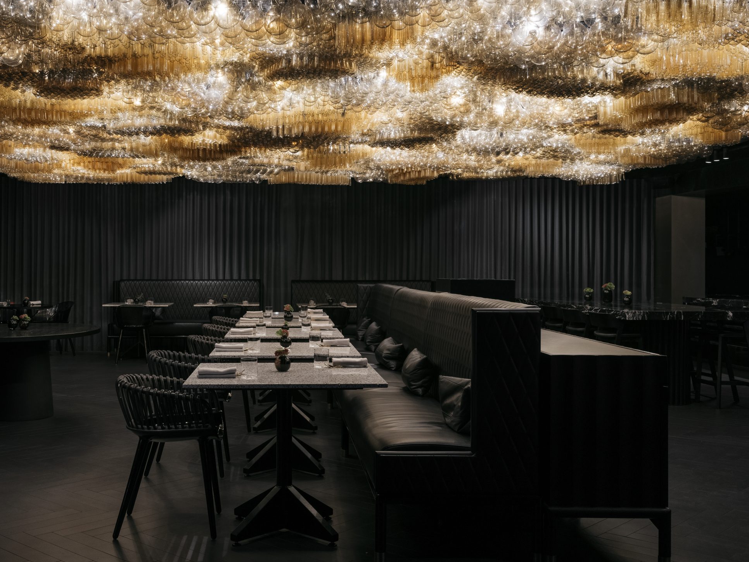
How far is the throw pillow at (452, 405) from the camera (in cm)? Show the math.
Endpoints: (455, 377), (455, 431)
Actual span ≈ 30.8 cm
Apparent span = 431 - 377 = 54 px
Focal length ≈ 720 px
Depth = focal length * actual span / apparent span = 720 * 30.8 / 54 = 410.7 cm
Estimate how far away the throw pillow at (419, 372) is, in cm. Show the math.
Endpoints: (406, 356), (436, 382)
Actual span ≈ 28.7 cm
Apparent span = sqrt((436 - 406)^2 + (382 - 356)^2) = 40 px
Depth = focal length * actual span / apparent span = 720 * 28.7 / 40 = 516.6 cm
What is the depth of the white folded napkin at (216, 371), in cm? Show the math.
Endpoints: (197, 372), (236, 372)
Actual span ≈ 22.2 cm
Apparent span = 236 - 197 = 39 px
Depth = focal length * actual span / apparent span = 720 * 22.2 / 39 = 409.8 cm
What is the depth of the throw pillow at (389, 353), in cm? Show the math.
Endpoints: (377, 346), (403, 362)
Actual span ≈ 28.7 cm
Apparent span = sqrt((403 - 377)^2 + (362 - 346)^2) = 31 px
Depth = focal length * actual span / apparent span = 720 * 28.7 / 31 = 666.6 cm
